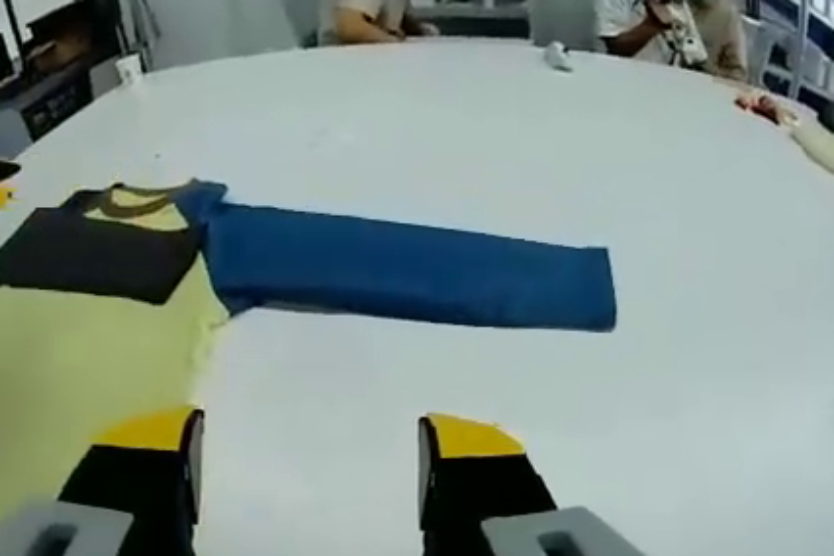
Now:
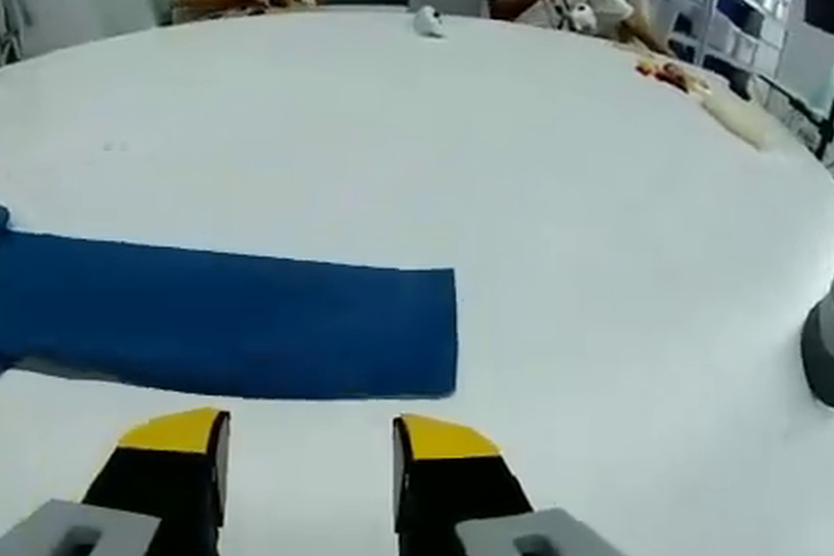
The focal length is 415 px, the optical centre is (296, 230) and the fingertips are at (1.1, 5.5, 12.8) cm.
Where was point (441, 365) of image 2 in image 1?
[604, 317]
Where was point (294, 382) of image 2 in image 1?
[501, 322]
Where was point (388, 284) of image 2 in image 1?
[558, 257]
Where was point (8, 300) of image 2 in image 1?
[242, 256]
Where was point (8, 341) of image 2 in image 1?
[250, 287]
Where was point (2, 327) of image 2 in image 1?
[241, 276]
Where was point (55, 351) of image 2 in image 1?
[308, 291]
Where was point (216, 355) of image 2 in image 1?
[433, 304]
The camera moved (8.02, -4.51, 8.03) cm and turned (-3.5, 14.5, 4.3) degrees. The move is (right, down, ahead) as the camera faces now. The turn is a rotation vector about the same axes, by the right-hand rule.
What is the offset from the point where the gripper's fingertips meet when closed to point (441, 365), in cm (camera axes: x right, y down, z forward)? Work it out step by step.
Match in image 1: (604, 317)
Lens distortion: noticeable, but triangulation still works here
Without the rotation = (604, 317) rotated by (3.5, -14.5, -4.3) degrees = (466, 265)
Parallax in y = 265 − 365 = -100 px
Pixels from centre = 265 − 230 = 35 px
Depth = (focal length × move down − pixels from centre × move ahead) / parallax = (415 × (-4.51) − 35 × 8.03) / (-100) = (-1871.65 − 281.05) / (-100) = -2152.7 / (-100) = 21.5 cm
Right of the camera ≈ 8.1 cm
Down from the camera ≈ 7.6 cm
Offset = (right, down, depth) − fingertips = (8.1, 7.6, 21.5) − (1.1, 5.5, 12.8) = (7.0, 2.1, 8.7) cm
Would closing now pinch that exact spot? no
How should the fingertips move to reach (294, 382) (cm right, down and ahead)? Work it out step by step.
Match in image 1: (501, 322)
Lens distortion: noticeable, but triangulation still works here
Without the rotation = (501, 322) rotated by (3.5, -14.5, -4.3) degrees = (386, 279)
Parallax in y = 279 − 382 = -103 px
Pixels from centre = 279 − 230 = 49 px
Depth = (focal length × move down − pixels from centre × move ahead) / parallax = (415 × (-4.51) − 49 × 8.03) / (-103) = (-1871.65 − 393.47) / (-103) = -2265.12 / (-103) = 22.0 cm
Right of the camera ≈ -0.1 cm
Down from the camera ≈ 8.5 cm
Offset = (right, down, depth) − fingertips = (-0.1, 8.5, 22.0) − (1.1, 5.5, 12.8) = (-1.2, 3.0, 9.2) cm
Would closing now pinch that exact spot? no
